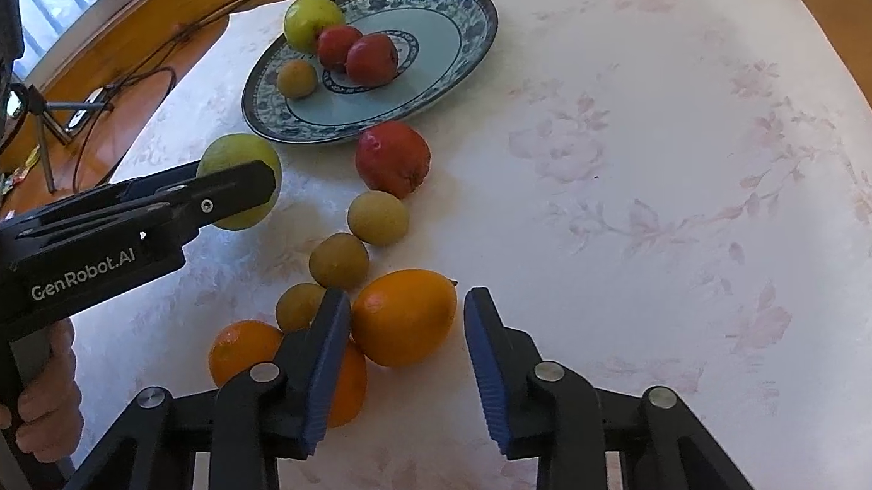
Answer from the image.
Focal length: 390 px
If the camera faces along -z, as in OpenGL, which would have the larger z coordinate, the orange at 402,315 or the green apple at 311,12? the orange
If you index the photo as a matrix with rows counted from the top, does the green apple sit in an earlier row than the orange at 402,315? yes
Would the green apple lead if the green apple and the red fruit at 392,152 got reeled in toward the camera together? no
